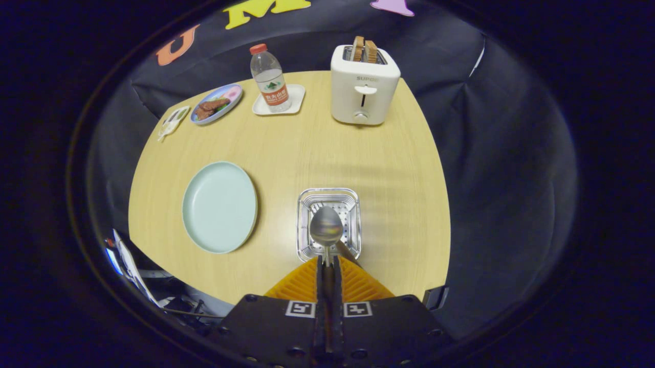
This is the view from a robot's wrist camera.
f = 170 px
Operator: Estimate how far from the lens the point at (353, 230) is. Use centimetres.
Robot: 27.3 centimetres.
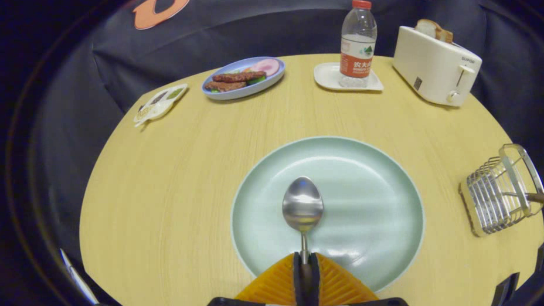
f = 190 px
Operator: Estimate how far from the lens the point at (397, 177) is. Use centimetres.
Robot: 18.4 centimetres.
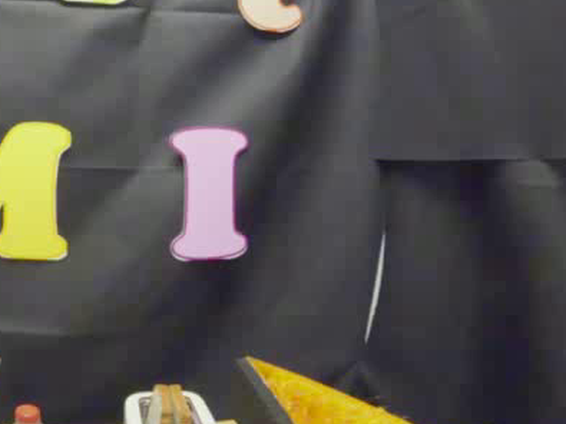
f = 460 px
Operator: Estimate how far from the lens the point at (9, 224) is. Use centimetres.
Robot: 74.0 centimetres.
